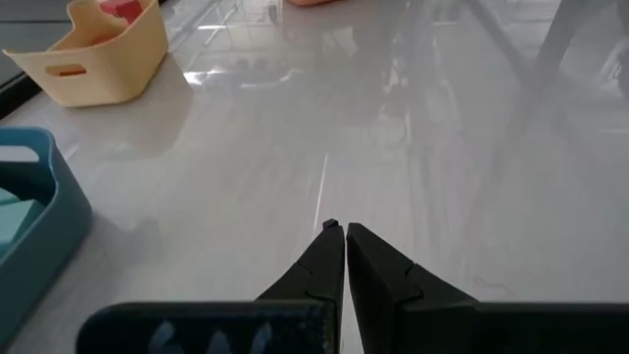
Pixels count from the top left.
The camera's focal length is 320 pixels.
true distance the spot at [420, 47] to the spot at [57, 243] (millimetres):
355
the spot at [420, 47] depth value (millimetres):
343
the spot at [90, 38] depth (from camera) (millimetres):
383
